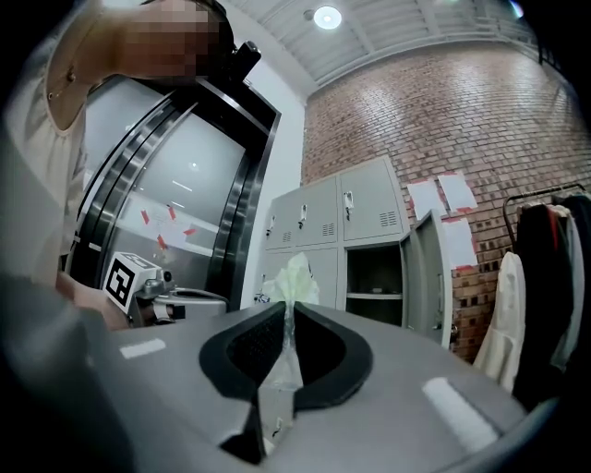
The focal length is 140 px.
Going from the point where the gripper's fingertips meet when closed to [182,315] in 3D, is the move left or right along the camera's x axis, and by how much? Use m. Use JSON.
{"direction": "left", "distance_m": 0.144}

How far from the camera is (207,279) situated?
0.869 m

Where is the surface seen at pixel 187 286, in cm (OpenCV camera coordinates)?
(-71.4, 34.9, 76.3)

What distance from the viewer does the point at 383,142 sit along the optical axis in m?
1.082

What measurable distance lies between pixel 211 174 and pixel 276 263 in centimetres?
91.0

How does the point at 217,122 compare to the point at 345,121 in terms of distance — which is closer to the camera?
the point at 217,122

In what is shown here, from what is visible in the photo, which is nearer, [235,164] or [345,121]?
[235,164]

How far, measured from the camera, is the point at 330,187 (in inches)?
31.51

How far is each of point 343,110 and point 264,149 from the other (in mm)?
1479

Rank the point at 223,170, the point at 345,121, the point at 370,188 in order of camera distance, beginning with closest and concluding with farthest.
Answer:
the point at 370,188
the point at 223,170
the point at 345,121

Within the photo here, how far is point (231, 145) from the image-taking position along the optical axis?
3.870ft

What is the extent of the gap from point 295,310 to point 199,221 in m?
1.073

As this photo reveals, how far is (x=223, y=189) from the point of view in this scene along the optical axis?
1083 mm

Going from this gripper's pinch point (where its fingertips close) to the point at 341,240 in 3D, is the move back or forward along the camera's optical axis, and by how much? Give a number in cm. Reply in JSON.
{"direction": "forward", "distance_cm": 54.8}

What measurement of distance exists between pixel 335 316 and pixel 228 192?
126.8 cm

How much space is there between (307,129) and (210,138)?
1641 millimetres

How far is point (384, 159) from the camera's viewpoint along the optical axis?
0.619m

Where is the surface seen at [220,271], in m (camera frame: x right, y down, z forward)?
(-0.559, 0.274, 0.950)

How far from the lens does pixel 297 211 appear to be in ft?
2.991

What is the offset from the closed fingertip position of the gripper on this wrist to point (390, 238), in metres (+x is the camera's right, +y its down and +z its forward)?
(0.398, -0.035, 0.405)

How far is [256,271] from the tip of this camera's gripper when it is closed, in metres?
0.926

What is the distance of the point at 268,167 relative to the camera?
124.5 cm

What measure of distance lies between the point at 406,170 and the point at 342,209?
778 mm

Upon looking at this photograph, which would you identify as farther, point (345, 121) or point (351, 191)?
point (345, 121)

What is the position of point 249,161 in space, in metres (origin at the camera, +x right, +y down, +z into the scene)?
(-0.473, -0.762, 1.316)

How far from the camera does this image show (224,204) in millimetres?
1074

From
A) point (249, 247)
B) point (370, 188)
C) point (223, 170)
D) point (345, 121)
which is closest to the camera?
point (370, 188)
